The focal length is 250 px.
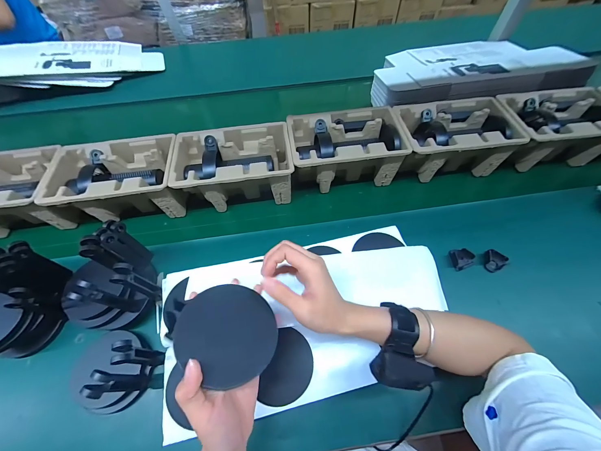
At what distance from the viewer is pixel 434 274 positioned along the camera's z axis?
407mm

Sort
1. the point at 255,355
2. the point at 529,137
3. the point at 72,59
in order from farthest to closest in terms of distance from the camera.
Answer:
the point at 72,59
the point at 529,137
the point at 255,355

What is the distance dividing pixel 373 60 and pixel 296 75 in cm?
27.4

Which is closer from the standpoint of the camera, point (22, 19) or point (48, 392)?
point (48, 392)

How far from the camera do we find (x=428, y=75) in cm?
61.3

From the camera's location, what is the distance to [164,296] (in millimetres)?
398

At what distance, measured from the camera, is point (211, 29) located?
1501 mm

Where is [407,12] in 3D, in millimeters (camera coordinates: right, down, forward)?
(649, -1292, 1545)

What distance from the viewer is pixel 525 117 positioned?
21.43 inches

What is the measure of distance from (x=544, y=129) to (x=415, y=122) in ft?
0.795

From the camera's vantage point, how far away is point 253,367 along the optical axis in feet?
0.819

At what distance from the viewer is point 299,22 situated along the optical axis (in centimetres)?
148.0

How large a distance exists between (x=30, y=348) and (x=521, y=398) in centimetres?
66.1

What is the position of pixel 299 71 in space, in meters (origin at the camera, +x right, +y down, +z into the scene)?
(-0.004, -0.561, 0.928)

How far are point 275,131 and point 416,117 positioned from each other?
30.3cm

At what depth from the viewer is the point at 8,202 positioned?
42.5cm

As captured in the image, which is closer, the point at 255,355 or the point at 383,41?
the point at 255,355

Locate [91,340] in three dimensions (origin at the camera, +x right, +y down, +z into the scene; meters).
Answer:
(-0.335, 0.184, 0.407)

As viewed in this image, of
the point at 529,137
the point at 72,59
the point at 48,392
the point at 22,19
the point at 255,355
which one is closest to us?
the point at 255,355

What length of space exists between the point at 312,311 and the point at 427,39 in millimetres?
1085

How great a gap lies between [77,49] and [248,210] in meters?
0.924

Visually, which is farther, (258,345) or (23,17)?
(23,17)

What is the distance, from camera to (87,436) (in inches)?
13.53
